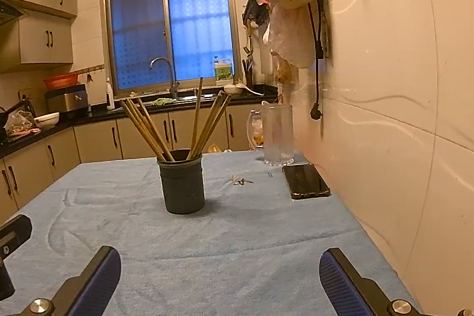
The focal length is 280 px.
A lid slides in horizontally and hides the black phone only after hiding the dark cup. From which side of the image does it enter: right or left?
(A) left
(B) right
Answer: (A) left
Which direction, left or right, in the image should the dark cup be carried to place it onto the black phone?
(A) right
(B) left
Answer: (A) right
